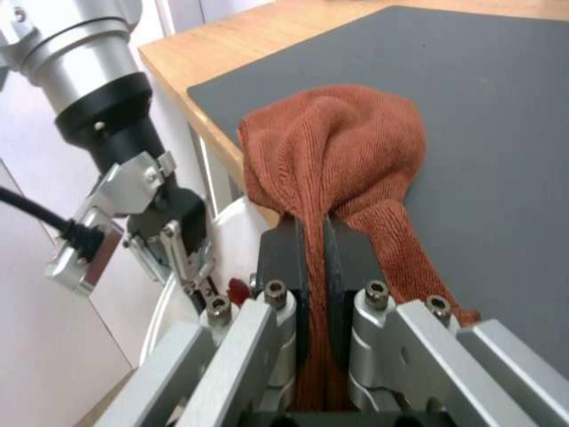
pixel (114, 315) depth estimate ... 89.7 cm.
pixel (302, 261) range from camera ... 10.1 cm.
pixel (453, 77) rearward offset from pixel (423, 349) ... 22.6 cm.
straight-line distance pixel (114, 315) to pixel (78, 187) ... 33.4 cm.
